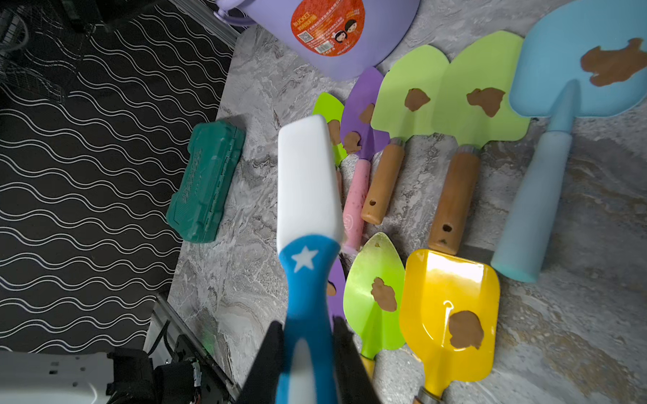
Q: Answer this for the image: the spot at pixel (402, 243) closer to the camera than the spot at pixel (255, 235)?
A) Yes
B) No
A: A
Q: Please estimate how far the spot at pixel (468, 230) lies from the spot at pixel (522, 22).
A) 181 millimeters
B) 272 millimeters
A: A
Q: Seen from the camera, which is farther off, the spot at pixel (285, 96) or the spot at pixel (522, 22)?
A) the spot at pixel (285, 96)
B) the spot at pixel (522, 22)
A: A
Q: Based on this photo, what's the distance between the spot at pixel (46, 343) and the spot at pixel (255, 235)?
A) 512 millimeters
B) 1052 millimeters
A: A
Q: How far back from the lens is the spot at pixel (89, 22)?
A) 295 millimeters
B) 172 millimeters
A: B
